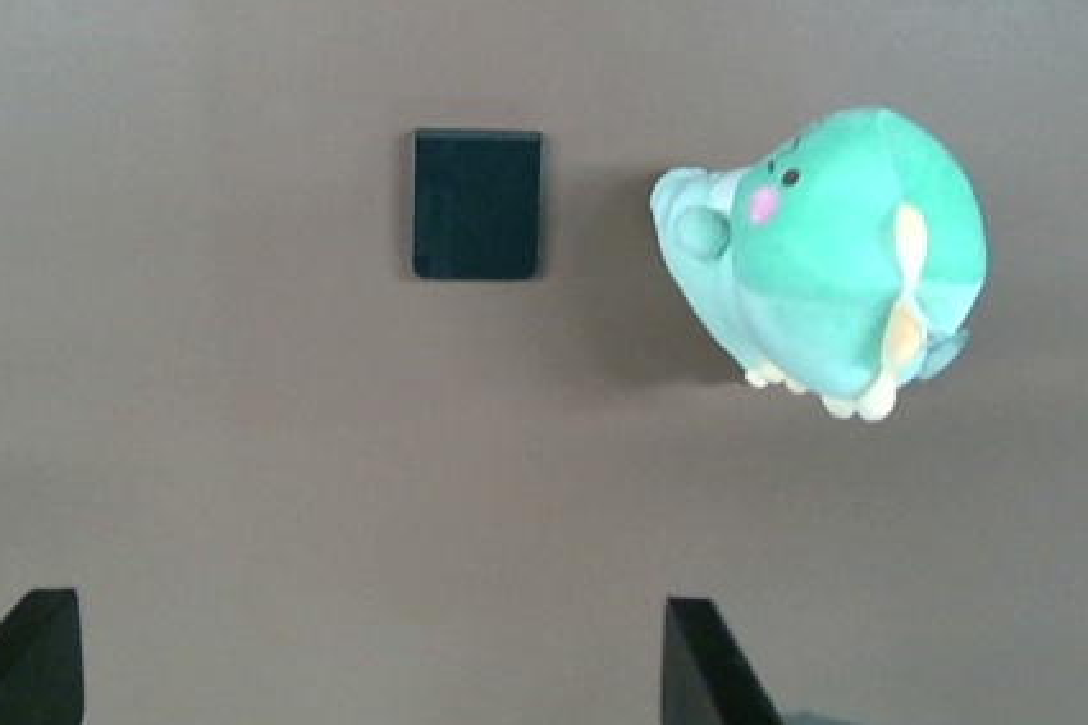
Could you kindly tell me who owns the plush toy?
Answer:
I'm sorry, but I can't tell who owns it from the photo.
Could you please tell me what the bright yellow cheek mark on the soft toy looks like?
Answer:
The cheek mark is actually pink, and it looks like a small oval patch.
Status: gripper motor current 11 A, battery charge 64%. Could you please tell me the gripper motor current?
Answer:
The gripper motor current is 11 A.
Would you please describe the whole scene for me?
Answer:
Two items rest on a plain greyish-brown surface: a flat, dark, squarish object and, to its right, a plush toy in green and pale blue. The dark tips of a gripper show at the bottom of the view.
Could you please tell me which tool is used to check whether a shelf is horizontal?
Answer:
A spirit level.
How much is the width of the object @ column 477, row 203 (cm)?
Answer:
7.4cm
